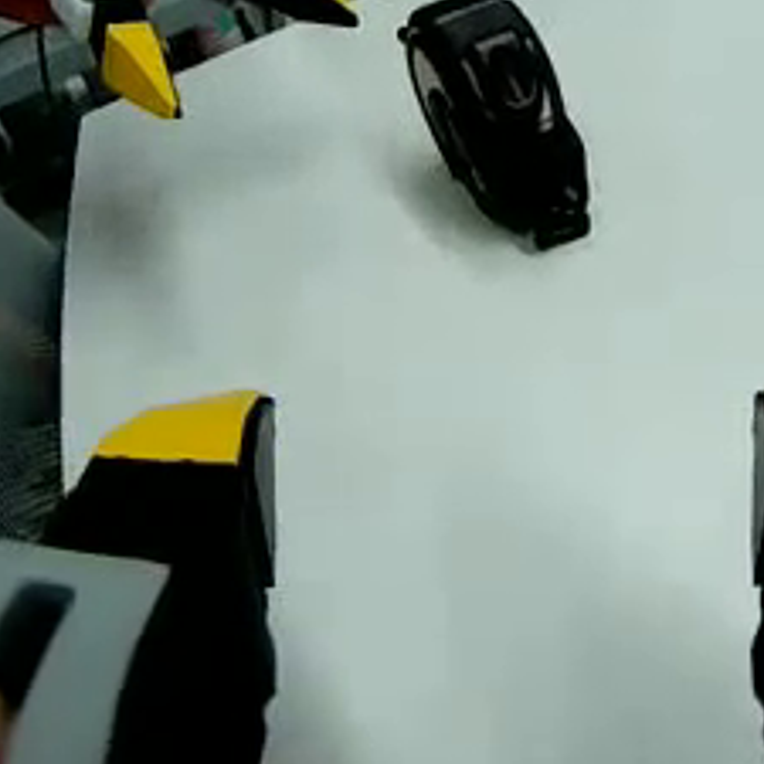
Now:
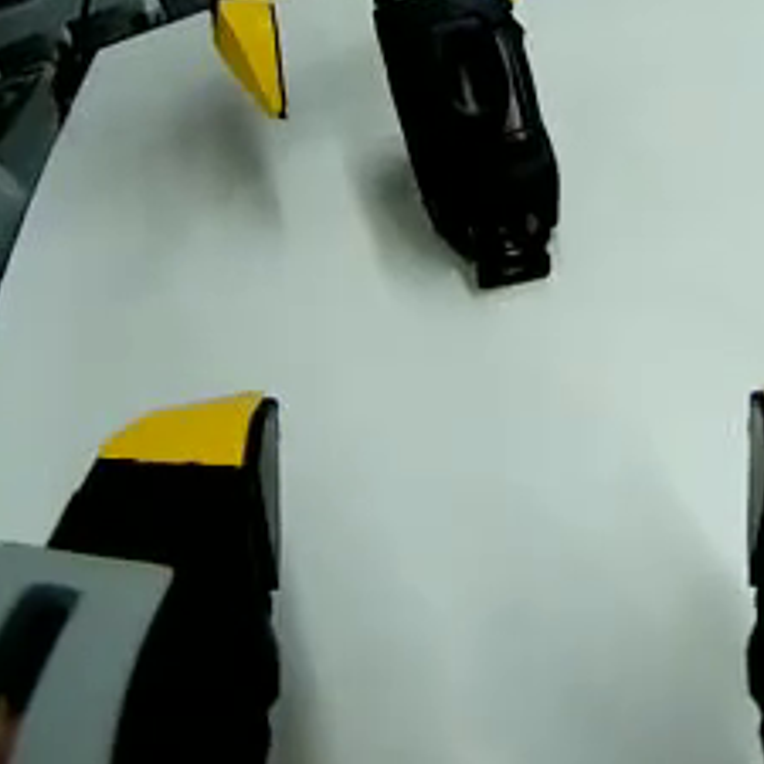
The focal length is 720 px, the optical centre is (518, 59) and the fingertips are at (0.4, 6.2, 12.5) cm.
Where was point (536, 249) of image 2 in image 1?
[578, 211]
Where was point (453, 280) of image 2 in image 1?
[509, 248]
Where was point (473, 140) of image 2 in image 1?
[515, 133]
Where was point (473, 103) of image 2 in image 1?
[523, 98]
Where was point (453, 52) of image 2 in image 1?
[498, 61]
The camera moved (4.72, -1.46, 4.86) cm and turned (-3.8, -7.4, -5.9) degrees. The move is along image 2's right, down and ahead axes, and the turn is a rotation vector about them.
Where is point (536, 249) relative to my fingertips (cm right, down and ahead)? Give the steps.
In image 1: (578, 211)
Lens distortion: small
With the camera's turn undone = (578, 211) rotated by (3.8, 7.4, 5.9) degrees = (658, 174)
Disparity in x = 658 − 536 = 122 px
Pixels from centre = 658 − 518 = 140 px
Depth = (focal length × move right − pixels from centre × move ahead) / disparity = (720 × 4.72 − 140 × 4.86) / 122 = (3398.4 − 680.4) / 122 = 2718 / 122 = 22.3 cm
Right of the camera = (x − centre x) × depth / focal length = (536 − 518) × 22.3 / 720 = 0.6 cm
Down from the camera = (y − centre y) × depth / focal length = (249 − 59) × 22.3 / 720 = 5.9 cm
From the fingertips = (right, down, depth) − fingertips = (0.6, 5.9, 22.3) − (0.4, 6.2, 12.5) = (0.2, -0.3, 9.8) cm
Would closing now pinch that exact spot? no
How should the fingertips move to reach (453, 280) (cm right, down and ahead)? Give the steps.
In image 1: (509, 248)
Lens distortion: small
With the camera's turn undone = (509, 248) rotated by (3.8, 7.4, 5.9) degrees = (585, 201)
Disparity in x = 585 − 453 = 132 px
Pixels from centre = 585 − 518 = 67 px
Depth = (focal length × move right − pixels from centre × move ahead) / disparity = (720 × 4.72 − 67 × 4.86) / 132 = (3398.4 − 325.62) / 132 = 3072.78 / 132 = 23.3 cm
Right of the camera ≈ -2.2 cm
Down from the camera ≈ 7.4 cm
From the fingertips = (right, down, depth) − fingertips = (-2.2, 7.4, 23.3) − (0.4, 6.2, 12.5) = (-2.6, 1.2, 10.8) cm
Would closing now pinch that exact spot? no
